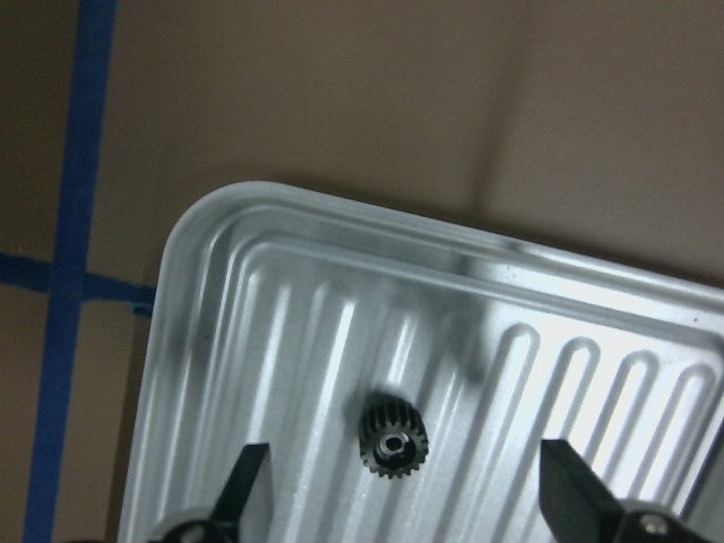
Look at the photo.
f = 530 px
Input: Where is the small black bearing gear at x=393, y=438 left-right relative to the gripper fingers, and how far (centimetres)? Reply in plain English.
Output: Best guess: 0.3 centimeters left.
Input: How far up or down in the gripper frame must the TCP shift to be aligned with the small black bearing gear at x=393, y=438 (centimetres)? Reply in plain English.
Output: Estimate: 0.5 centimeters up.
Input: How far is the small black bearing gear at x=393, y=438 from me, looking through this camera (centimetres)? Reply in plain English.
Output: 16.4 centimeters.
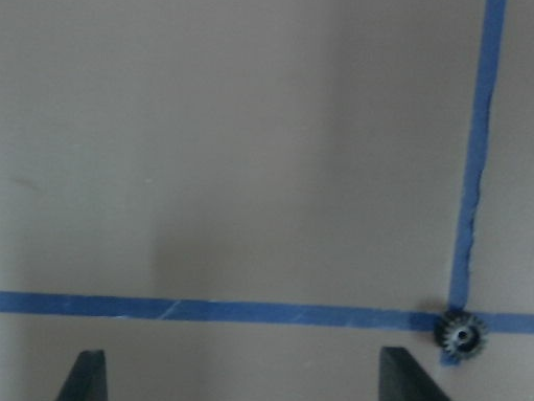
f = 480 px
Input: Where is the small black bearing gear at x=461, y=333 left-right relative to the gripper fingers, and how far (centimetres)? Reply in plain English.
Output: Best guess: 11.3 centimeters right.
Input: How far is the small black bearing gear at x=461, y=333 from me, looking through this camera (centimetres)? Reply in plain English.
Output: 23.6 centimeters.
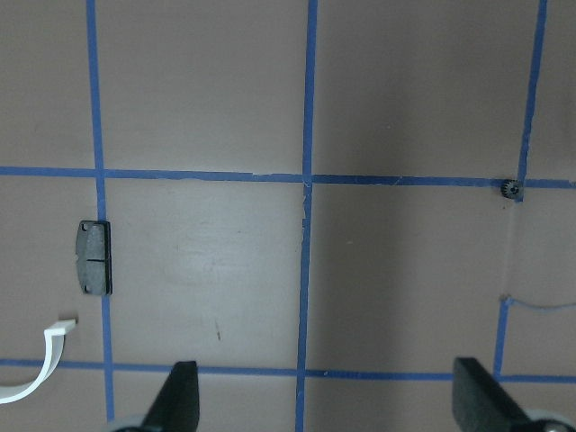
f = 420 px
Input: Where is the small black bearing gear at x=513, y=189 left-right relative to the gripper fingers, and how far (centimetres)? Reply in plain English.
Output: Best guess: 23.5 centimeters right.
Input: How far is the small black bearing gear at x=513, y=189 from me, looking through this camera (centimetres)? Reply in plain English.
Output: 46.8 centimeters.
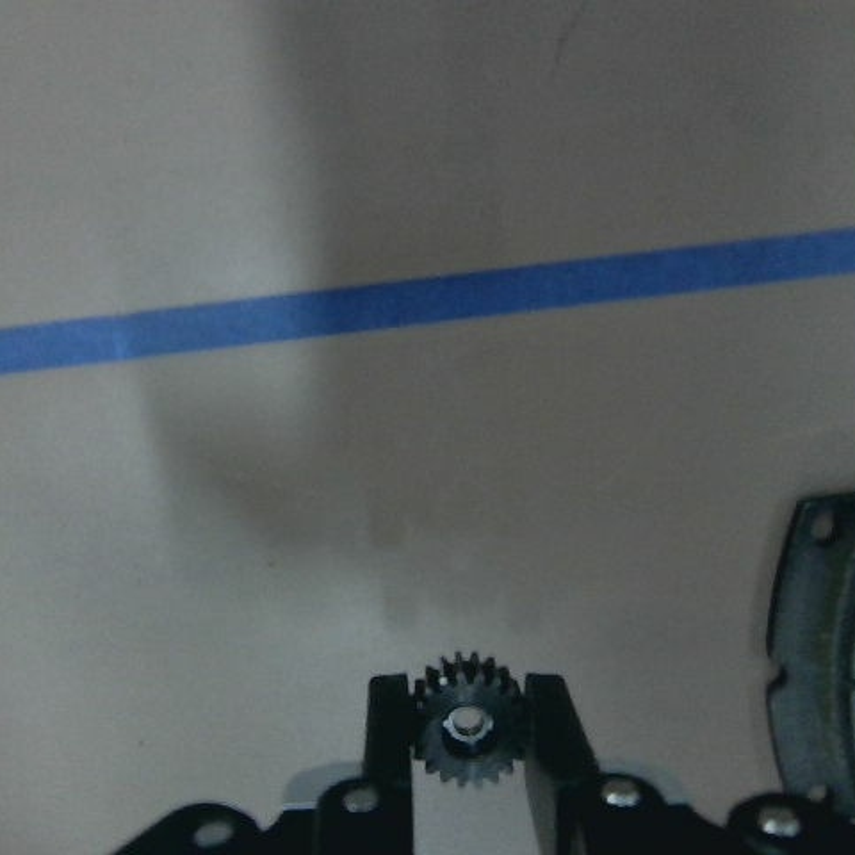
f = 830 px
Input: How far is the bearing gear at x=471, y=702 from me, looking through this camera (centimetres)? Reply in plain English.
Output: 15.2 centimeters.
